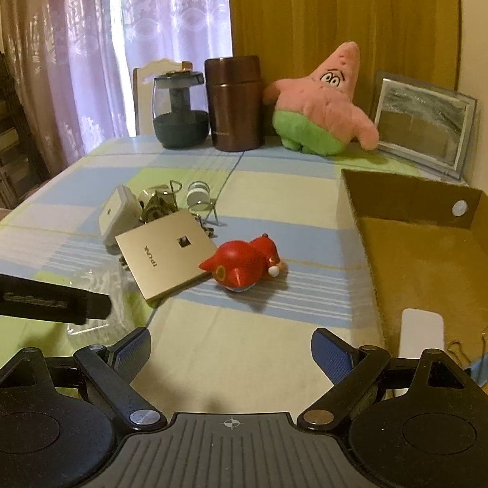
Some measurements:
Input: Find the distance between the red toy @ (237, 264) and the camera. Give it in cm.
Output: around 24.3 centimetres
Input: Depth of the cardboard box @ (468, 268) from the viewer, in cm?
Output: around 26.0 centimetres
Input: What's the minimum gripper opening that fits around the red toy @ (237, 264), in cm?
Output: around 4.4 centimetres
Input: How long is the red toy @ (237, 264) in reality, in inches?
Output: around 2.5 inches
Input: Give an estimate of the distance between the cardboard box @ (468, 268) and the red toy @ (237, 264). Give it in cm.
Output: around 27.0 centimetres
